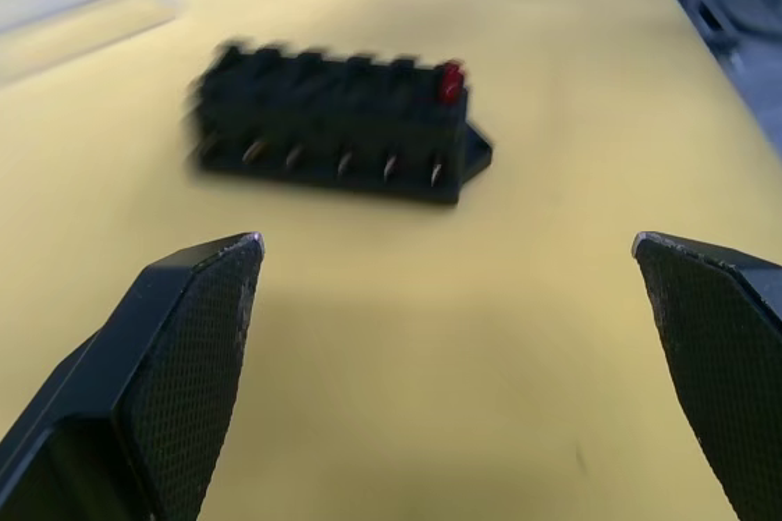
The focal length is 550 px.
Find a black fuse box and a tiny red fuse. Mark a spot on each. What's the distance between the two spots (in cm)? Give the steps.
Black fuse box: at (352, 124), depth ≈ 16.6 cm
Tiny red fuse: at (451, 80), depth ≈ 16.7 cm
Gap across the image ≈ 3.3 cm
Depth gap = 16.7 - 16.6 = 0.1 cm
Distance = √(gap across the image² + depth gap²) = √(3.3² + 0.1²) = 3.3 cm
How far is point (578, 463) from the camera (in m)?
0.10
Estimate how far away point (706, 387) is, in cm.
8.0
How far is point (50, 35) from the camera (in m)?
0.23
